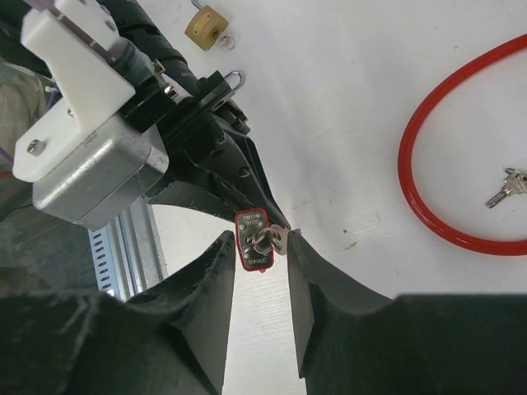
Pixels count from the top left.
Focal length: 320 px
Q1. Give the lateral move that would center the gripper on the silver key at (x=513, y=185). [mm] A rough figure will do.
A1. 220mm to the right

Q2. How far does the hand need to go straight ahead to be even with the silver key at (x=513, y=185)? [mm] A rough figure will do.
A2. Roughly 106mm

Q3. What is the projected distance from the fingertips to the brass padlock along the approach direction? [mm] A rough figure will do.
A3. Roughly 351mm

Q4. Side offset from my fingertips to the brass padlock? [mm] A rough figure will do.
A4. 72mm to the left

